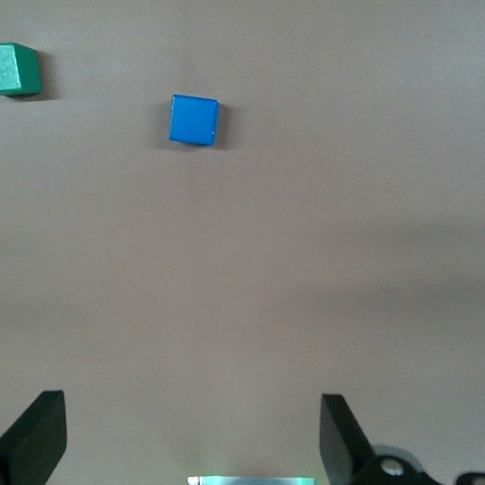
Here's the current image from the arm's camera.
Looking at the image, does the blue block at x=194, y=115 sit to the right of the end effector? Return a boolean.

false

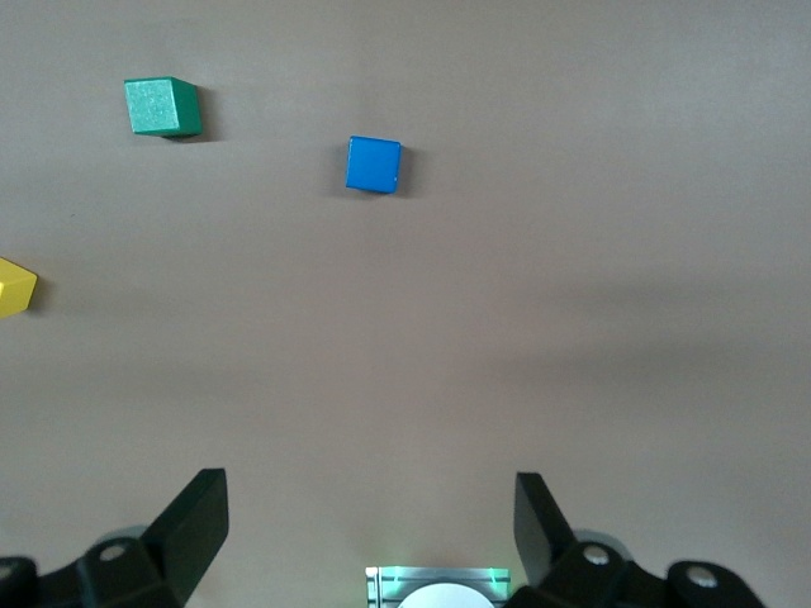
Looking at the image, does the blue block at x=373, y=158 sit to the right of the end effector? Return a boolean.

false

